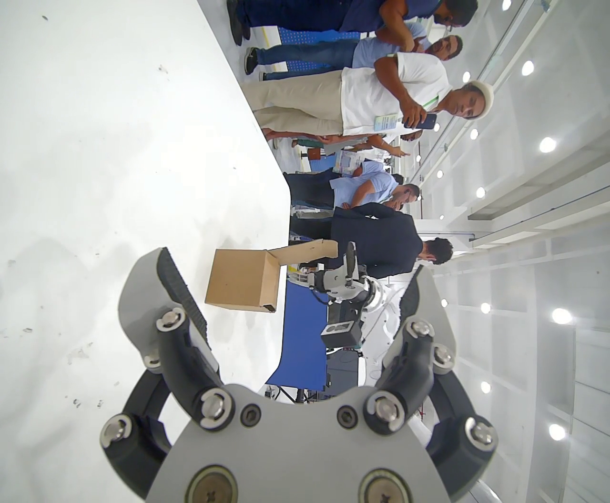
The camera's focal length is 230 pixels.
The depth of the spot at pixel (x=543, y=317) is 4070 mm.
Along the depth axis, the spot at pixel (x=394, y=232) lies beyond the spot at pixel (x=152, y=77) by 1263 mm.
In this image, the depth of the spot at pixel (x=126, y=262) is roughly 194 mm.
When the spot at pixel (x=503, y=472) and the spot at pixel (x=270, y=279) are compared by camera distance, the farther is the spot at pixel (x=503, y=472).
